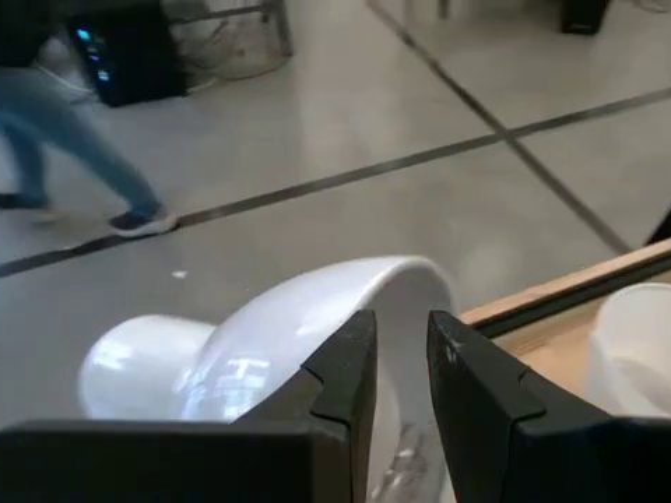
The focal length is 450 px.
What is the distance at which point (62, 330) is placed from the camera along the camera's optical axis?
5.523 feet

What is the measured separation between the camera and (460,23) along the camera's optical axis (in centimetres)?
323.9

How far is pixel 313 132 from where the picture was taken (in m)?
2.428

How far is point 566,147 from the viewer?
219.8 centimetres

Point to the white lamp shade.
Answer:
(291,329)

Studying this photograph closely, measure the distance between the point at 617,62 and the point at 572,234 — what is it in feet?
5.524

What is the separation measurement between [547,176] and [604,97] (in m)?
0.886

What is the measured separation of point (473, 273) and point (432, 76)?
5.163ft

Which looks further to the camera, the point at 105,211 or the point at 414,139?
the point at 414,139

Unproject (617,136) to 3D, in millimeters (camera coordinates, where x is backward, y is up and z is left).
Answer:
(-2234, 595, -1453)

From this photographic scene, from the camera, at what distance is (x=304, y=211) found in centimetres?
201.0

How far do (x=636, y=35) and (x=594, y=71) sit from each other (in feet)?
2.175

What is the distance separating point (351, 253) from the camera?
182.5 centimetres

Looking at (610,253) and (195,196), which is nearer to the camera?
(610,253)

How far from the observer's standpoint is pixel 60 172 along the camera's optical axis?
2323 millimetres

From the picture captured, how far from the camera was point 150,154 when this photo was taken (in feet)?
7.827

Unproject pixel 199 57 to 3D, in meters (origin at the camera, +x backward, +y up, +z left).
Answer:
(-3.050, 1.281, 0.896)

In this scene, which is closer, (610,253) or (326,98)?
(610,253)
